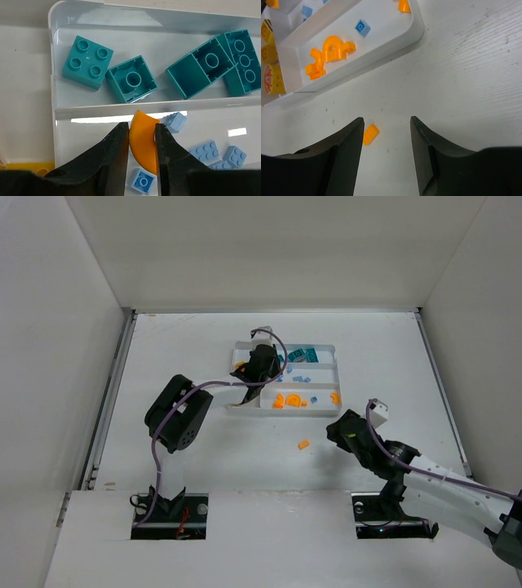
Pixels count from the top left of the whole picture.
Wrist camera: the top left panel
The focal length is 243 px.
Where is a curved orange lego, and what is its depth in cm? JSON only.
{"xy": [143, 147], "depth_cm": 14.7}
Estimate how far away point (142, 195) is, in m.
0.202
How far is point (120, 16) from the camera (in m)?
0.207
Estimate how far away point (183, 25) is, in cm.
23.7
